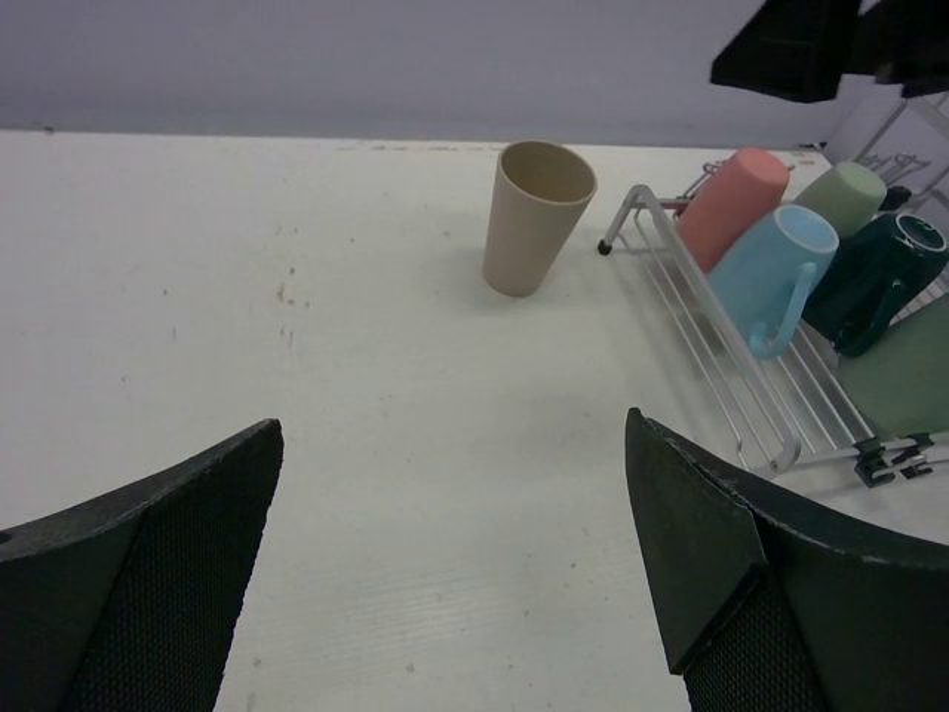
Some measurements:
Input: To crop the beige cup out of this picture while leaving the light blue mug in, which edge, left or right, should the crop come from?
[A] left
[B] right
Output: A
Input: From the camera's view, the light blue mug is on which side of the beige cup: left or right?
[A] left
[B] right
Output: B
